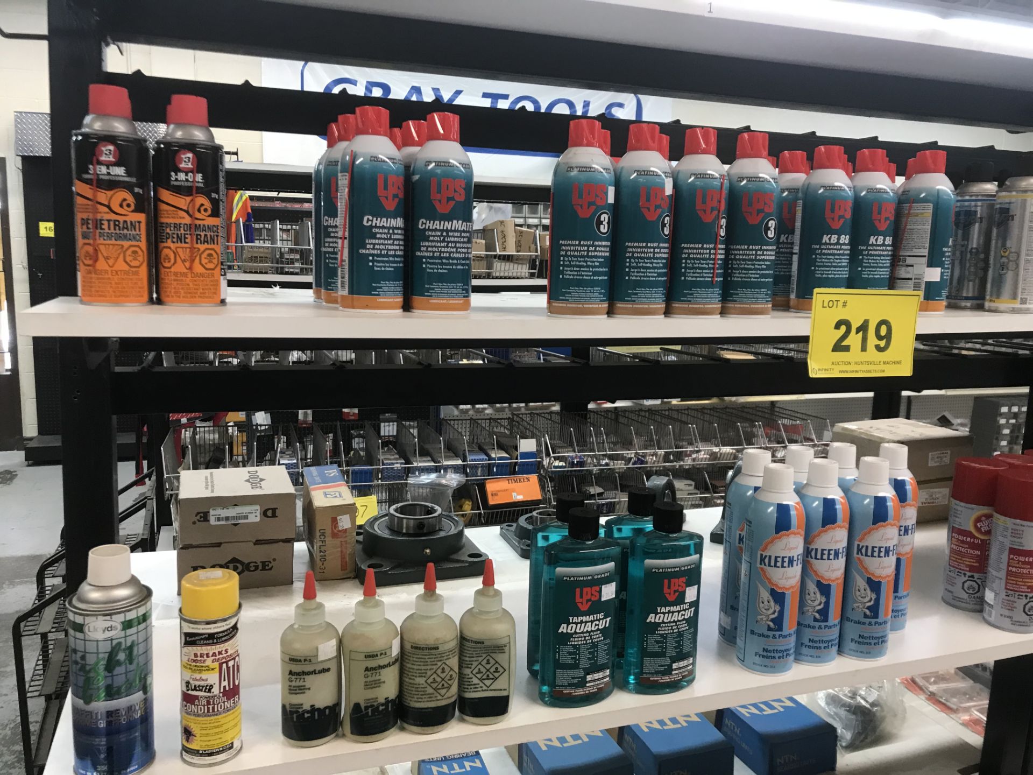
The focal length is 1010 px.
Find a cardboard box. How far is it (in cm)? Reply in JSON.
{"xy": [917, 441], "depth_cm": 143.4}
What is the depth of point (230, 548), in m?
1.137
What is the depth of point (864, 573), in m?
1.070
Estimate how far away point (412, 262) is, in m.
0.927
